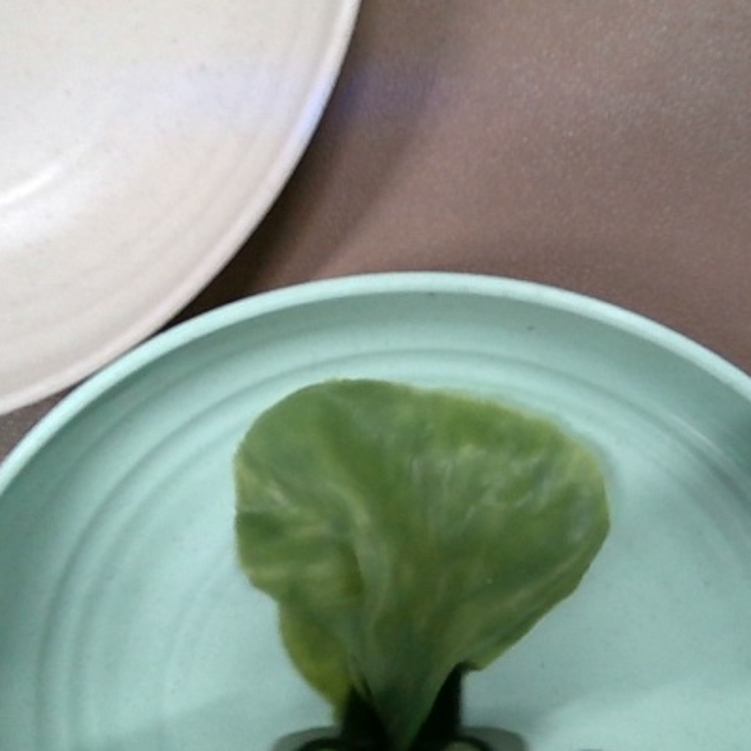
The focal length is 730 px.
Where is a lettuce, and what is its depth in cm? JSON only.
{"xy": [418, 522], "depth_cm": 13.5}
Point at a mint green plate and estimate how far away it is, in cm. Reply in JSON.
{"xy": [740, 648], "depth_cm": 15.1}
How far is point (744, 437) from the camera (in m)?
0.14
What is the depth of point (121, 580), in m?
0.15
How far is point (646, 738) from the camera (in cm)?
15.4
